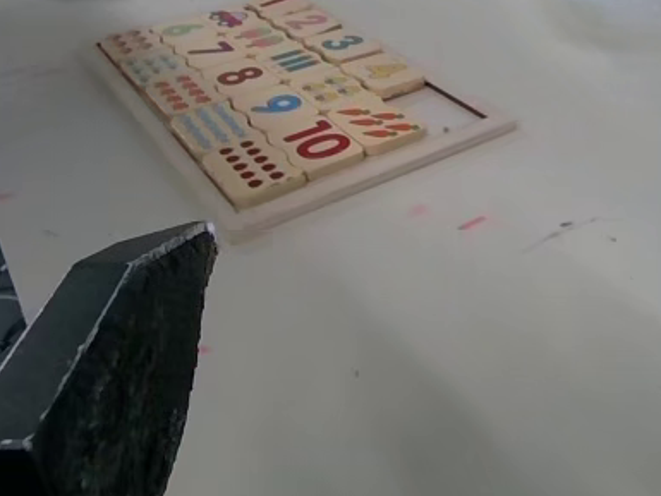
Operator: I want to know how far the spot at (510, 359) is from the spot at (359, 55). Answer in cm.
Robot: 19.0
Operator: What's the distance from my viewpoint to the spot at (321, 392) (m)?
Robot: 0.177
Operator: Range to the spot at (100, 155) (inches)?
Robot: 11.0
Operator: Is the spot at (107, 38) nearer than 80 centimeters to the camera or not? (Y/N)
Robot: Y.
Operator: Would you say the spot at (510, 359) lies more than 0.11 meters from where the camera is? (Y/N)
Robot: Y.
